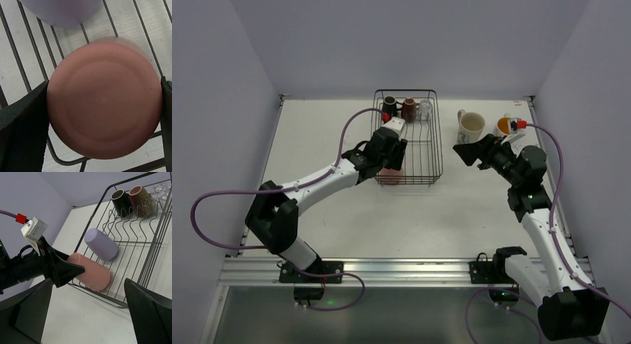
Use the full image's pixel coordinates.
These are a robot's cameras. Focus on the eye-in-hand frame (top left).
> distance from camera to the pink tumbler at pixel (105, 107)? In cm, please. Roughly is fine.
It's roughly 12 cm from the lens.
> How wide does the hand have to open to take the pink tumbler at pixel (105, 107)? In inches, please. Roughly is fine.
Approximately 2 in.
